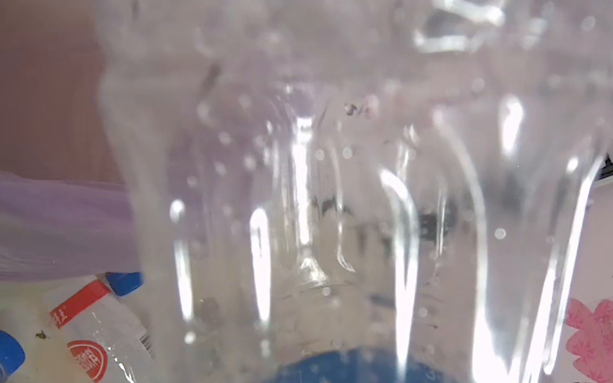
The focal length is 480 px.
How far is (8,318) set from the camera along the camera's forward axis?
0.390 metres

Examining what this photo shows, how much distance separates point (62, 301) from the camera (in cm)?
39.0

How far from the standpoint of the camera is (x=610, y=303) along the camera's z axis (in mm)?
685

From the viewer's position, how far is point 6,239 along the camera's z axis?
126mm

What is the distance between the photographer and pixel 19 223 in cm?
12.0

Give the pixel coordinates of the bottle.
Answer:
[353,142]

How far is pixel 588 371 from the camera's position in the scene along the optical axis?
66.6 cm

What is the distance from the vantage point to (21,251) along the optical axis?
0.136 m

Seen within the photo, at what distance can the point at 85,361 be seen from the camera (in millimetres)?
386
